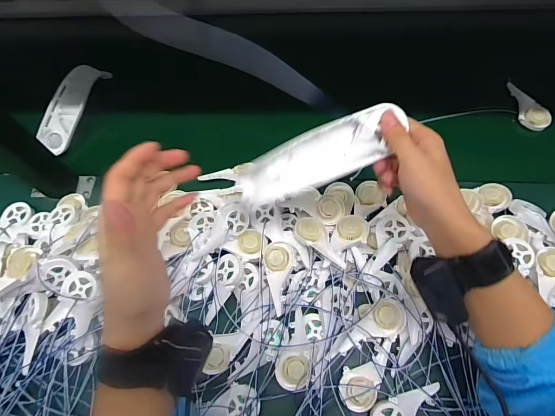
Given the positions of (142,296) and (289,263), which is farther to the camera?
(289,263)

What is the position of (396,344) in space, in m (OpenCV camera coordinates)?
(0.150, 0.171, 0.437)

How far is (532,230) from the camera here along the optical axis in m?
0.469

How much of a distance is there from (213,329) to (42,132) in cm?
46.2

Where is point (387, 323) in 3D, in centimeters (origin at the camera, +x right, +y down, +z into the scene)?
(13.5, 14.2, 42.6)

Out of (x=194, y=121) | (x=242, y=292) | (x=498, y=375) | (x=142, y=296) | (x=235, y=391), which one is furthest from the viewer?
(x=194, y=121)

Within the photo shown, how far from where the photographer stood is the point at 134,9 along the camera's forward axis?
302mm

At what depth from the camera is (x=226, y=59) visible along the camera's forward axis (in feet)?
1.005

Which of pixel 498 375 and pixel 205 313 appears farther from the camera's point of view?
pixel 205 313

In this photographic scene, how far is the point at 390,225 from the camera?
47.3 centimetres

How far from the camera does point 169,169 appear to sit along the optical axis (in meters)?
0.314

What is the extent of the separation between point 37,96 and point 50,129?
0.062 m

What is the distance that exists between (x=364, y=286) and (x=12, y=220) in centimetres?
52.5

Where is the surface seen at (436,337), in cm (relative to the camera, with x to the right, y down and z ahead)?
(19.8, 16.0, 43.1)

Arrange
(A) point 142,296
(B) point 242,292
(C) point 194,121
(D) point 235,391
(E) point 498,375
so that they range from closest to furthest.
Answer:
1. (A) point 142,296
2. (E) point 498,375
3. (D) point 235,391
4. (B) point 242,292
5. (C) point 194,121

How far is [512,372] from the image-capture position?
32.2cm

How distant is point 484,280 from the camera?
1.069ft

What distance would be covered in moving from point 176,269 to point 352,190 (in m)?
0.274

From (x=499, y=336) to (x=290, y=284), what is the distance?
0.237 metres

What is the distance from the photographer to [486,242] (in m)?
0.327

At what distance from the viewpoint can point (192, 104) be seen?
887mm

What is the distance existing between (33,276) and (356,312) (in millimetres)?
410

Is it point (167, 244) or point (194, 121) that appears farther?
point (194, 121)
